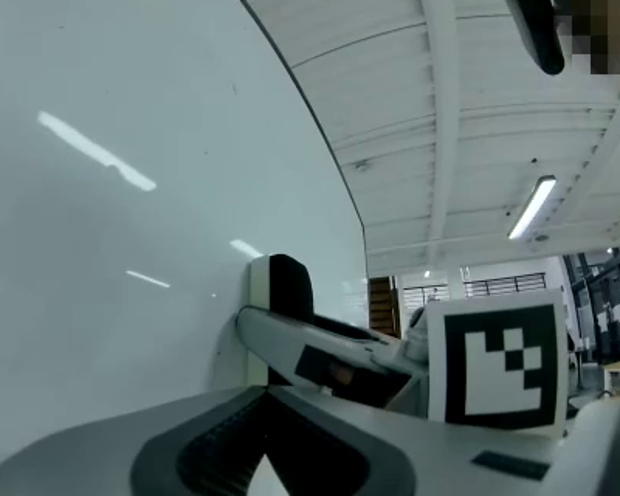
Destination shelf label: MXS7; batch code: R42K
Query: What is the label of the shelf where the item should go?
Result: The item should go to the shelf labelled MXS7.
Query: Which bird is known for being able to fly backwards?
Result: The hummingbird
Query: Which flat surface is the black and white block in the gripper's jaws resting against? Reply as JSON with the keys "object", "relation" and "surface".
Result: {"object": "black and white block", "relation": "against", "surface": "whiteboard"}
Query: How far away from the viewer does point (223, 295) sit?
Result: approx. 16.7 cm
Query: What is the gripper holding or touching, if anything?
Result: The gripper is holding a black and white eraser against the whiteboard.
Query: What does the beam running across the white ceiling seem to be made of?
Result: Painted metal
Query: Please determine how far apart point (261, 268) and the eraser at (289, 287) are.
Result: approx. 2.7 cm
